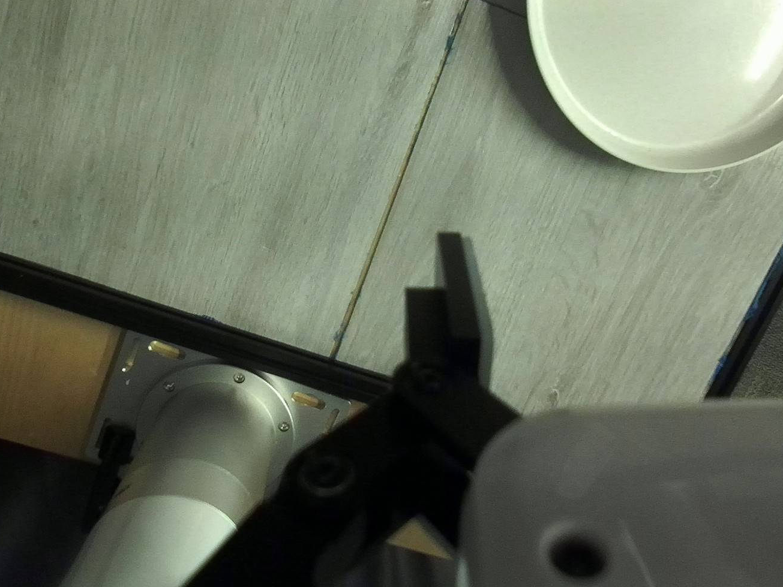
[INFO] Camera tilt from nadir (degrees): 18 degrees
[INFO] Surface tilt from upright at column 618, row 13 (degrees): 89 degrees
